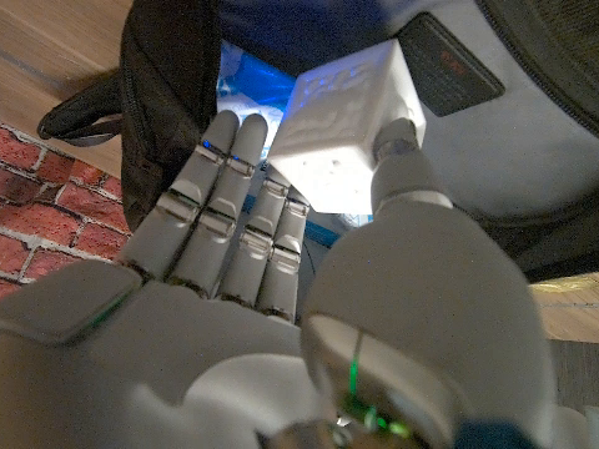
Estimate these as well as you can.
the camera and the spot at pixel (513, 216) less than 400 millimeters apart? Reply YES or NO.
YES
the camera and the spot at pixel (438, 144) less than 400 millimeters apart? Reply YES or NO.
YES
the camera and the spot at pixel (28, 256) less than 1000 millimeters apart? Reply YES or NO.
YES
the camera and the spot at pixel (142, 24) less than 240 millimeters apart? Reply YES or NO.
YES
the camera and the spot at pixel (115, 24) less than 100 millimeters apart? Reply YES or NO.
NO
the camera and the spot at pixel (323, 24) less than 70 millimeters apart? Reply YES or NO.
NO
